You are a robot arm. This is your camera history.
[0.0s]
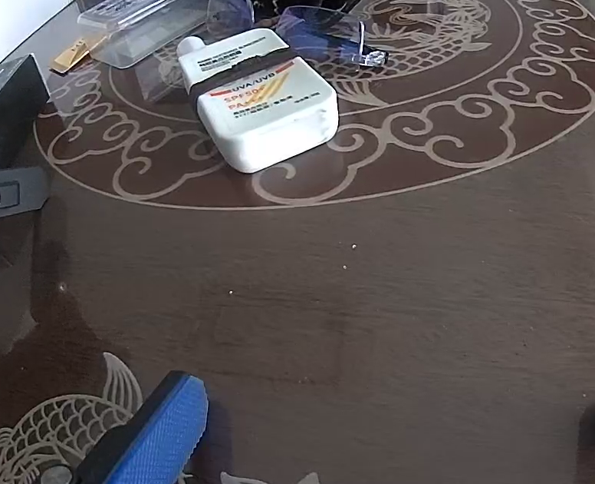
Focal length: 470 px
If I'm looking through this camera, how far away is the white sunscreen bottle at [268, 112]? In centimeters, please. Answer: 18.4cm
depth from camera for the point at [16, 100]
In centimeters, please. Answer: 23.7cm
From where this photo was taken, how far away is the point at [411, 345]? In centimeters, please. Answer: 13.0cm
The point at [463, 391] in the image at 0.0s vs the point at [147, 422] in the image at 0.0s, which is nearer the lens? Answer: The point at [147, 422] in the image at 0.0s
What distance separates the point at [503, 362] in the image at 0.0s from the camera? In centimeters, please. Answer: 12.1cm
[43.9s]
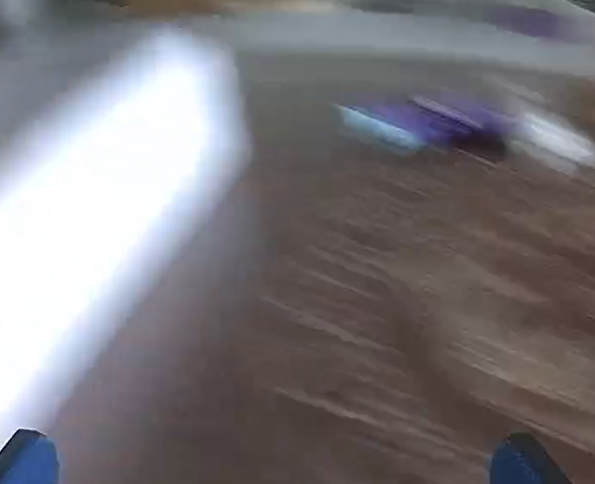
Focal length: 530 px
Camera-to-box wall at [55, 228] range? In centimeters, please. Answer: 22.9cm
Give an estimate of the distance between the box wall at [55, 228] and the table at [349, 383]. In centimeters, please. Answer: 14.7cm
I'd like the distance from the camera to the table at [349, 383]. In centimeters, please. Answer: 20.2cm
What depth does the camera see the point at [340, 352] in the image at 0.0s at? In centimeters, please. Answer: 13.3cm
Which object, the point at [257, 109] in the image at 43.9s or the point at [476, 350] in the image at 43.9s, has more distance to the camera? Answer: The point at [257, 109] in the image at 43.9s
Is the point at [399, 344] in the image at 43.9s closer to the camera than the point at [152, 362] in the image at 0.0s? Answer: No
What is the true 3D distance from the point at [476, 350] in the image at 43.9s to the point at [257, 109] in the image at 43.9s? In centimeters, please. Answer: 26.0cm
